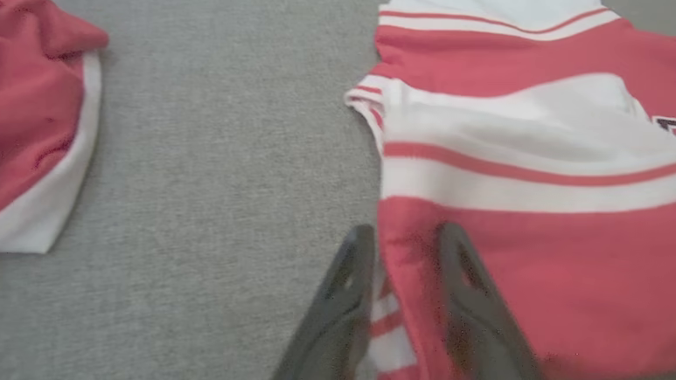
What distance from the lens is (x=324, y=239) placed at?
0.163m

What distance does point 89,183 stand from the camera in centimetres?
17.6

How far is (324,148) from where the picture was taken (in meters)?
0.189

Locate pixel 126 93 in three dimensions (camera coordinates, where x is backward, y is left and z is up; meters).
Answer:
(-0.206, 0.093, 0.043)

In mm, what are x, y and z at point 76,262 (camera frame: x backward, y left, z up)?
(-157, 87, -25)

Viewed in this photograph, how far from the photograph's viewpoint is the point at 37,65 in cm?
17.7

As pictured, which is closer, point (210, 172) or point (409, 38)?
point (210, 172)

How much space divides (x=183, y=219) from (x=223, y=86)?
7.4 cm

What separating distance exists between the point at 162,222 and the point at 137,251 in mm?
13

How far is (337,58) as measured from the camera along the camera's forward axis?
22.9cm

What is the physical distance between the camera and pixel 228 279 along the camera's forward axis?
0.505ft

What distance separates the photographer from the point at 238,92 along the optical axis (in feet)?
0.686

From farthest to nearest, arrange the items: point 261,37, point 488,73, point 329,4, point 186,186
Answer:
point 329,4 → point 261,37 → point 488,73 → point 186,186

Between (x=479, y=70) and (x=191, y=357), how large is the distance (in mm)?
180

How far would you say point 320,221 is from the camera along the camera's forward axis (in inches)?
6.60

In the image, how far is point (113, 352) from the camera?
14.0 centimetres

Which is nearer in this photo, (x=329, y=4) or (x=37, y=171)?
(x=37, y=171)

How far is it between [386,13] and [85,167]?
166 mm

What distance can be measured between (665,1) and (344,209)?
0.341 meters

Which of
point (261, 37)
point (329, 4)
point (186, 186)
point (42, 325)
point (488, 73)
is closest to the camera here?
point (42, 325)

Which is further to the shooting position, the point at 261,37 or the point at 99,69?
the point at 261,37

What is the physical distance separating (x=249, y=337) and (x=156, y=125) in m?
0.103

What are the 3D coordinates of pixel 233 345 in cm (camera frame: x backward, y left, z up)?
(-14.2, 3.3, -5.0)
